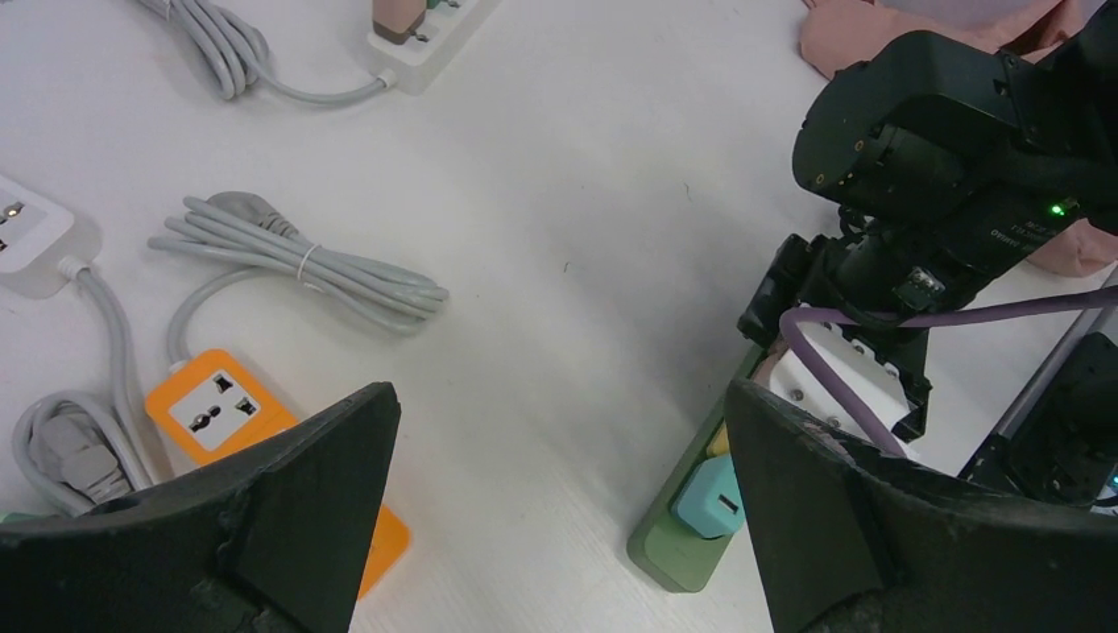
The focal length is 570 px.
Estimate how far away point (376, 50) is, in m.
0.43
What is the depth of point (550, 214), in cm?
44.1
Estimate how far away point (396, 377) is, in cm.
36.5
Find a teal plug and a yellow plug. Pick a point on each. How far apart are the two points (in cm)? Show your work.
Teal plug: at (708, 508), depth ≈ 30.2 cm
Yellow plug: at (215, 409), depth ≈ 30.6 cm
Difference across the image ≈ 27.0 cm
Depth difference = 30.6 - 30.2 = 0.4 cm
Straight-line distance = √(difference across the image² + depth difference²) = √(27.0² + 0.4²) = 27.0 cm
